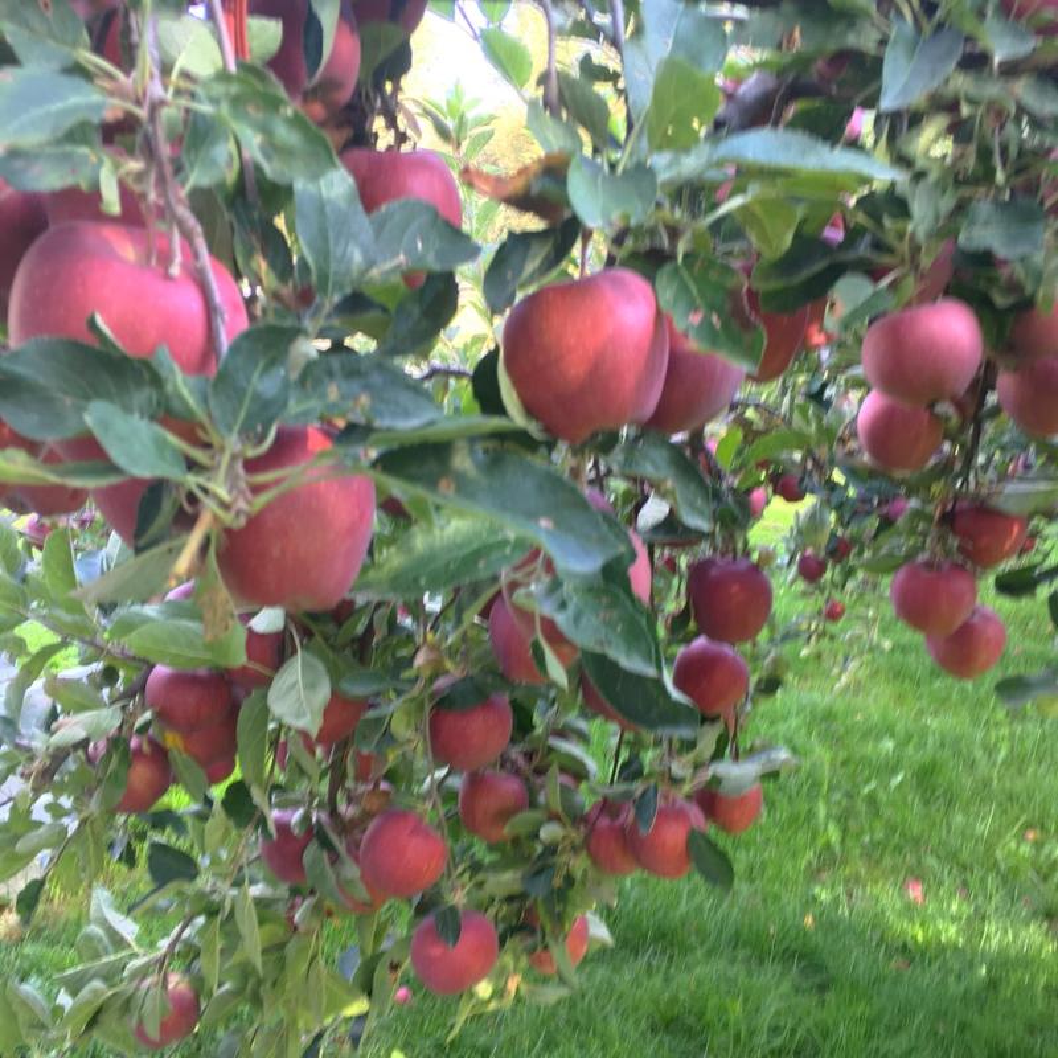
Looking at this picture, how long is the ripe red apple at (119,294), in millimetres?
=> 80 millimeters
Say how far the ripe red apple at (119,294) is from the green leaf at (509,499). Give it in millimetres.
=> 151 millimeters
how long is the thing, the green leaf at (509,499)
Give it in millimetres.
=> 86 millimeters
